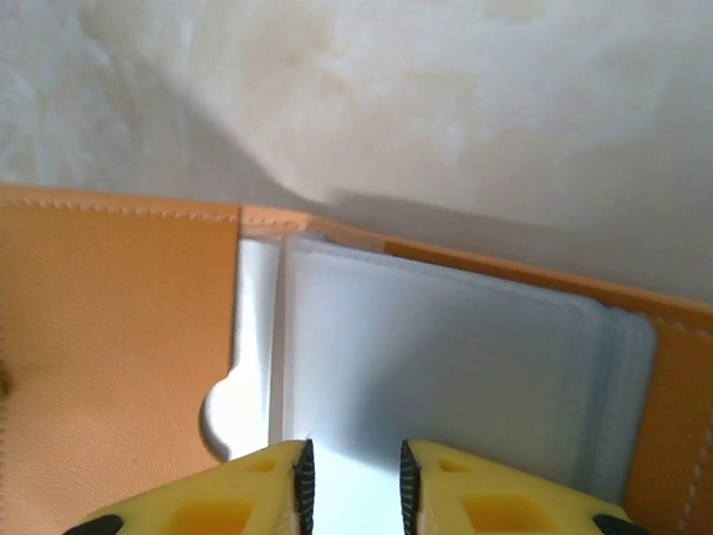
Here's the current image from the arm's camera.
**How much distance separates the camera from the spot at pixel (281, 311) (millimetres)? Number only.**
112

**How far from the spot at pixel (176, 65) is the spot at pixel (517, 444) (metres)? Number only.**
0.128

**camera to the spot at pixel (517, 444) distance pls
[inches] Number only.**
3.2

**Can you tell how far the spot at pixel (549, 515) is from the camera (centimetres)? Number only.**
6.4

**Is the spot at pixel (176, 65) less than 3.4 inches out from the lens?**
no

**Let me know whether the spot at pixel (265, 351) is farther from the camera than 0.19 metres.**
no

